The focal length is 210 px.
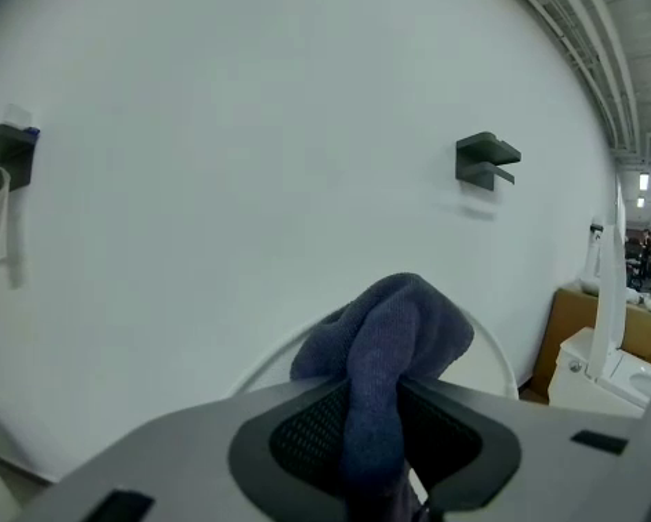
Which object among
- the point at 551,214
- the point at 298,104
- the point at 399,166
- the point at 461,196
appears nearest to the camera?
the point at 298,104

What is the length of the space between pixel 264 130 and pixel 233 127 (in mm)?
50

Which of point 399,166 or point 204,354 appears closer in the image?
point 204,354

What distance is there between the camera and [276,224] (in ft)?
1.137

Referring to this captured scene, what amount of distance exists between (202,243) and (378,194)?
31.9cm

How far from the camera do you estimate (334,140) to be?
349mm

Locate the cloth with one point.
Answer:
(391, 336)

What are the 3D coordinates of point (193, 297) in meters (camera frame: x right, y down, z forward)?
(-0.221, 0.057, 0.327)

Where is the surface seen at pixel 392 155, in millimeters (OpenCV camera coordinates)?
(125, -213, 377)

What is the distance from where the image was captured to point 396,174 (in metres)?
0.385

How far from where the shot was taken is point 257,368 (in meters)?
0.365

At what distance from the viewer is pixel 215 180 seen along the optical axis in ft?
1.033

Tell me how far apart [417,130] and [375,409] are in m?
0.495

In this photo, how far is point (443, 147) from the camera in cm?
40.3

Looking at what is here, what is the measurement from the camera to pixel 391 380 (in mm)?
89

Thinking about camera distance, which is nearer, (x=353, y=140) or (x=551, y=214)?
(x=353, y=140)

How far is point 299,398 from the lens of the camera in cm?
8.0

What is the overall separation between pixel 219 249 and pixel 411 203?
36.8cm
